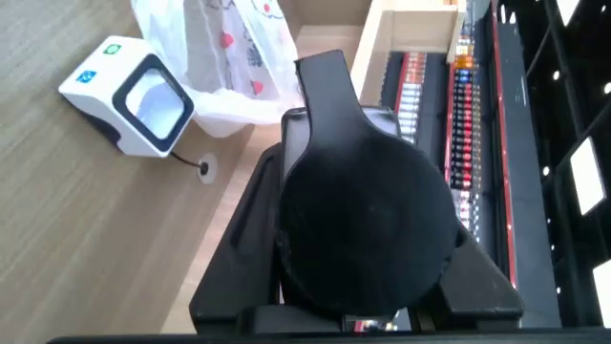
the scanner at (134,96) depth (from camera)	33.0 centimeters
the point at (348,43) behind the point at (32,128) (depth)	53.5 centimeters
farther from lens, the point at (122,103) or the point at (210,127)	The point at (210,127)
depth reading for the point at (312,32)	87.1 centimeters
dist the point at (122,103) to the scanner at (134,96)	2.0 centimeters
